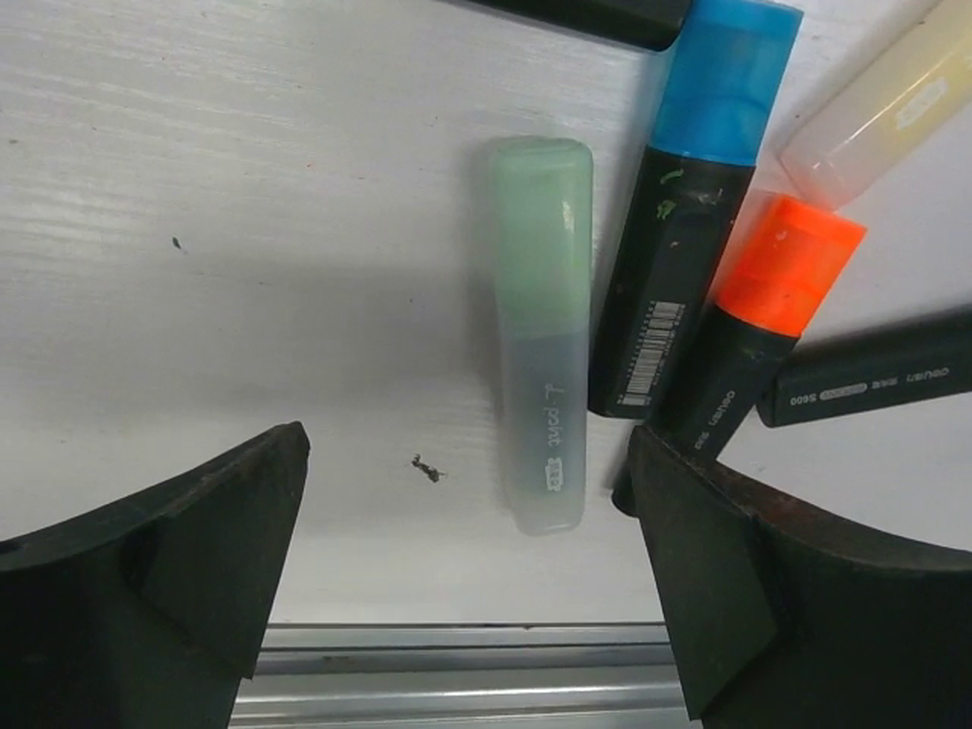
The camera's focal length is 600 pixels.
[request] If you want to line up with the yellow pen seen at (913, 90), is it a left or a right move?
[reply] Pretty sure it's right.
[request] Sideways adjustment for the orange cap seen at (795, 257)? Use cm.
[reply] Roughly 8.4 cm right.
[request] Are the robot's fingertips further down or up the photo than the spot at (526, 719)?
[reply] The robot's fingertips are further up in the photo.
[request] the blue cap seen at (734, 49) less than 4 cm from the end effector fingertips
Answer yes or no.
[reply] no
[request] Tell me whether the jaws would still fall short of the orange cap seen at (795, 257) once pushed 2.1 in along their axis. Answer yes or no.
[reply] no
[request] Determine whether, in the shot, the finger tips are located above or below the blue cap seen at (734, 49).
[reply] The finger tips appear below the blue cap seen at (734, 49) in the shot.
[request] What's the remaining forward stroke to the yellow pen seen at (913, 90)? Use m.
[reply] 0.053 m forward.
